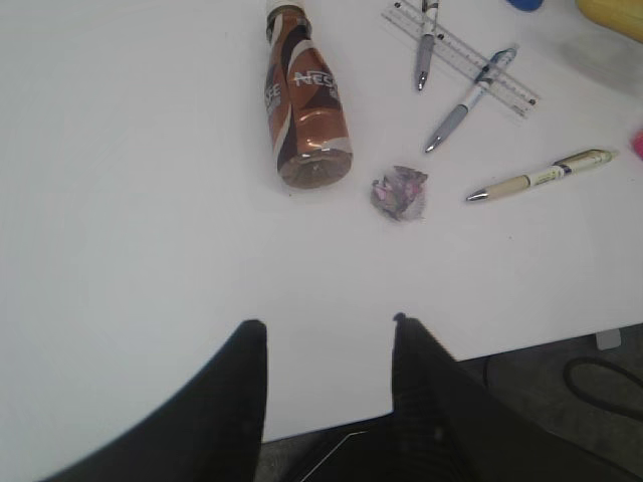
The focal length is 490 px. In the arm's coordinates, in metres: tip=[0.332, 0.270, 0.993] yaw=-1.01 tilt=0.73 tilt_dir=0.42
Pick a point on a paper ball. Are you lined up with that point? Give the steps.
Paper ball: pixel (401, 192)
Where the gripper would land if lowered vertically: (283, 386)
Error right in the picture ≈ 0.084 m
Error up in the picture ≈ 0.142 m
Picture right, in the arm's axes = (cos(yaw), sin(yaw)) = (cos(-1.01), sin(-1.01)) = (0.532, -0.847)
Picture up, in the arm's axes = (-sin(yaw), cos(yaw)) = (0.847, 0.532)
Move = error right · picture right + error up · picture up = 0.084 · (0.532, -0.847) + 0.142 · (0.847, 0.532) = (0.165, 0.004) m
Target = tip + move = (0.332, 0.270) + (0.165, 0.004) = (0.497, 0.274) m
Distance to move = √(0.165² + 0.004²) = 0.165 m
Lined up (within 0.02 m)? 0.165 ≥ 0.02, so no
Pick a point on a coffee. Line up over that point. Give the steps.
Coffee: pixel (303, 111)
Where the gripper would land if lowered vertically: (283, 386)
Error right in the picture ≈ 0.005 m
Error up in the picture ≈ 0.182 m
Picture right, in the arm's axes = (cos(yaw), sin(yaw)) = (cos(-1.01), sin(-1.01)) = (0.532, -0.847)
Picture up, in the arm's axes = (-sin(yaw), cos(yaw)) = (0.847, 0.532)
Move = error right · picture right + error up · picture up = 0.005 · (0.532, -0.847) + 0.182 · (0.847, 0.532) = (0.157, 0.093) m
Target = tip + move = (0.332, 0.270) + (0.157, 0.093) = (0.489, 0.363) m
Distance to move = √(0.157² + 0.093²) = 0.182 m
Lined up already (within 0.02 m)? 0.182 ≥ 0.02, so no
